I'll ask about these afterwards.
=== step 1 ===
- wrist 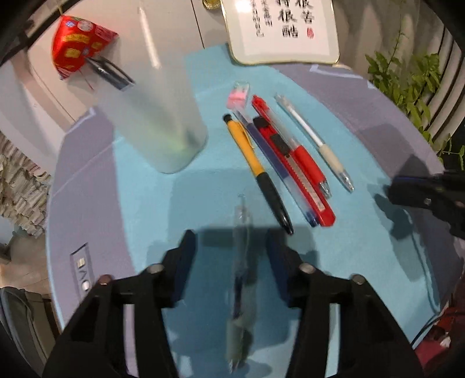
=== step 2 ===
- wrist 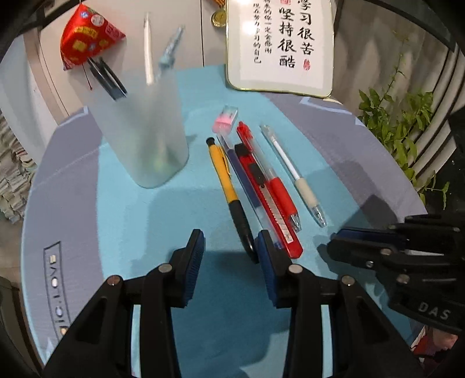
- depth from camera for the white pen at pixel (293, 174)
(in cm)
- 16.5 cm
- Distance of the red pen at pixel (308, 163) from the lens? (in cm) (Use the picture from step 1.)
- 13.5 cm
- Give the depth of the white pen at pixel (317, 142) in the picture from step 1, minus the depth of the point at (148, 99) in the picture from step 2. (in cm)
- 5.6 cm
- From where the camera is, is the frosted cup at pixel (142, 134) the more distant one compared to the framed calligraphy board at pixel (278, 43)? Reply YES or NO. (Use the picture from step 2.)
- NO
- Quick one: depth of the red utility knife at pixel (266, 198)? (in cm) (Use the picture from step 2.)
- 14.8 cm
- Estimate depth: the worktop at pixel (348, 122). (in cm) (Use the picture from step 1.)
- 16.0 cm
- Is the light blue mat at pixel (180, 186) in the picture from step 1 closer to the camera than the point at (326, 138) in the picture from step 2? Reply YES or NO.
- YES
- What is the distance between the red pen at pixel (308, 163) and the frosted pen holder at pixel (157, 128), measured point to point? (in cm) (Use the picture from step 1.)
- 11.9 cm
